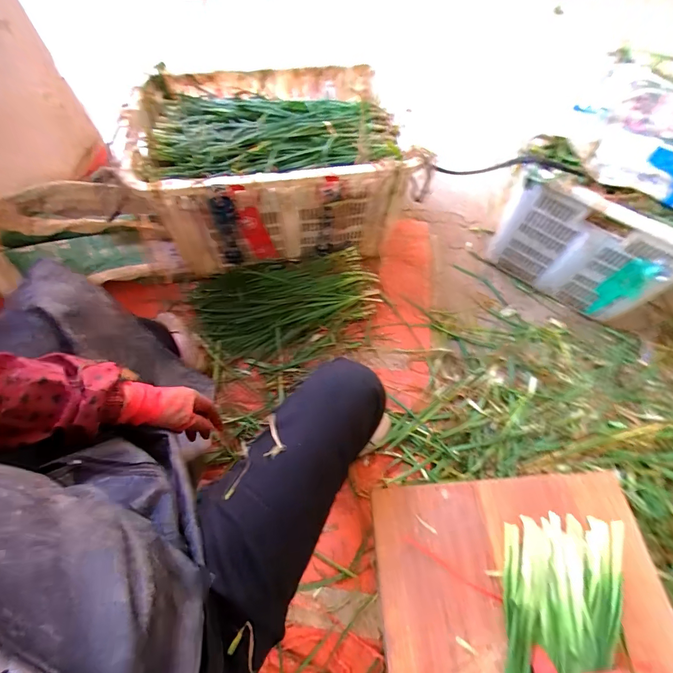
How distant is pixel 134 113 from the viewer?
2.639 feet

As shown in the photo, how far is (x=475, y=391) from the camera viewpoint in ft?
2.80

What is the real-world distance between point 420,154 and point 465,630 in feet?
2.72

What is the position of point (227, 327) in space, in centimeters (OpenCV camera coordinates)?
(-28.7, -2.5, 91.7)

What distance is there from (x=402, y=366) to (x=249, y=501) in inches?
22.89

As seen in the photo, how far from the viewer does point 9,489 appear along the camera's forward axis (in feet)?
0.84

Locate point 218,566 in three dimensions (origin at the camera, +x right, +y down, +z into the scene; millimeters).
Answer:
(-128, 248, 374)

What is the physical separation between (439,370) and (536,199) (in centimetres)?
46.5

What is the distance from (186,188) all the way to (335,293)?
42.1cm

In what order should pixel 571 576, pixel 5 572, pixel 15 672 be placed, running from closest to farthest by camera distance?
pixel 15 672 < pixel 5 572 < pixel 571 576

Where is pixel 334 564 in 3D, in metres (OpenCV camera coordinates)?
(-0.004, 0.467, 0.712)

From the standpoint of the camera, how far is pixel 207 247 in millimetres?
889

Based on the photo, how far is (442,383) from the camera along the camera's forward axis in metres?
0.88

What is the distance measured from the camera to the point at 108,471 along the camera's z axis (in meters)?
0.41

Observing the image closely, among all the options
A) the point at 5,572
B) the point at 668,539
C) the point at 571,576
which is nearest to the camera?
the point at 5,572

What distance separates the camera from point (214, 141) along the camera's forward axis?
2.606ft

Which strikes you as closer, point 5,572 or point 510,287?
point 5,572

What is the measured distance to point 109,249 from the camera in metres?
0.88

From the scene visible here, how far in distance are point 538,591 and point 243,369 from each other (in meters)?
0.71

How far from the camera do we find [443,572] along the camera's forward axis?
0.48m

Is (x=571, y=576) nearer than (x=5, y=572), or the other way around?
(x=5, y=572)

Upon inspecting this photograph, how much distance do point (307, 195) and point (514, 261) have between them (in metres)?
0.61

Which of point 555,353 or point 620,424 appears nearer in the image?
point 620,424
